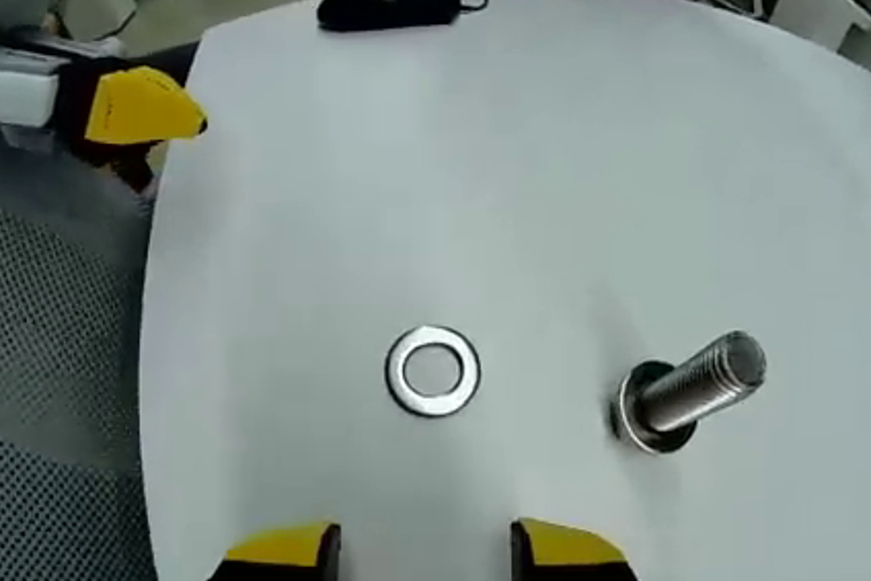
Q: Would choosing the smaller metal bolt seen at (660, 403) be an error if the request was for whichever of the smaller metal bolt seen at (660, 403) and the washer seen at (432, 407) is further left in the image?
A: yes
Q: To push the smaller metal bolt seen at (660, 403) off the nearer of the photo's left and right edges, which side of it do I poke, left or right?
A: left
